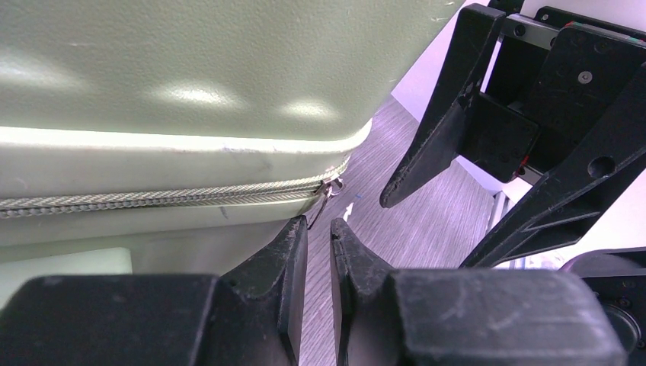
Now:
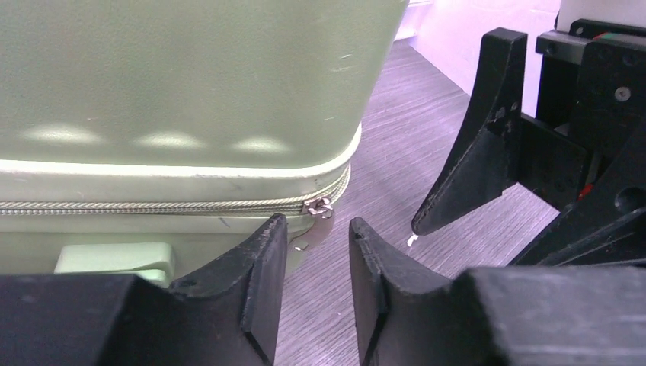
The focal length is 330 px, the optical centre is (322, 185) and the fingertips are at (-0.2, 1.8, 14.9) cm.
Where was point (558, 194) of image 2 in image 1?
[501, 165]
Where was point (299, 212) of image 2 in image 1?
[314, 193]
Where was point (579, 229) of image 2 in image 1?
[556, 194]
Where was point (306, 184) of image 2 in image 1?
[335, 160]
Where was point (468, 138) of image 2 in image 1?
[439, 111]
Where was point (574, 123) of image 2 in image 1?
[530, 102]
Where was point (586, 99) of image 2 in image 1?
[549, 80]
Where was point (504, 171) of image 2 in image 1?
[456, 144]
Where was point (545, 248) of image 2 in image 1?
[528, 212]
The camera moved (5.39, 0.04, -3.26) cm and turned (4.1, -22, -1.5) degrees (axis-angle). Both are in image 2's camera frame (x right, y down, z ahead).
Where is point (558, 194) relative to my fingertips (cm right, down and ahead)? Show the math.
In image 1: (501, 165)
Lens distortion: small
Corrected for the turn = (501, 165) rotated by (-4.1, 22, 1.5) degrees = (722, 194)
Shift in x = 722 - 558 = 164 px
Pixels from centre = 722 - 322 = 400 px
Depth = (focal length * move right - pixels from centre * move ahead) / shift = (330 * 5.39 - 400 * (-3.26)) / 164 = (1778.7 - (-1304)) / 164 = 3082.7 / 164 = 18.8 cm
Right of the camera: about 13.6 cm
Down from the camera: about 0.6 cm
From the fingertips = (right, down, depth) - fingertips = (13.6, 0.6, 18.8) - (-0.2, 1.8, 14.9) = (13.8, -1.2, 3.9) cm
Between the fingers? no
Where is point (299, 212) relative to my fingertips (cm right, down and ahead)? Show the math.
In image 1: (314, 193)
Lens distortion: small
Corrected for the turn = (314, 193) rotated by (-4.1, 22, 1.5) degrees = (446, 220)
Shift in x = 446 - 299 = 147 px
Pixels from centre = 446 - 322 = 124 px
Depth = (focal length * move right - pixels from centre * move ahead) / shift = (330 * 5.39 - 124 * (-3.26)) / 147 = (1778.7 - (-404.24)) / 147 = 2182.94 / 147 = 14.8 cm
Right of the camera = (x - centre x) * depth / focal length = (299 - 322) * 14.8 / 330 = -1.0 cm
Down from the camera = (y - centre y) * depth / focal length = (212 - 185) * 14.8 / 330 = 1.2 cm
From the fingertips = (right, down, depth) - fingertips = (-1.0, 1.2, 14.8) - (-0.2, 1.8, 14.9) = (-0.8, -0.6, -0.1) cm
Between the fingers? yes
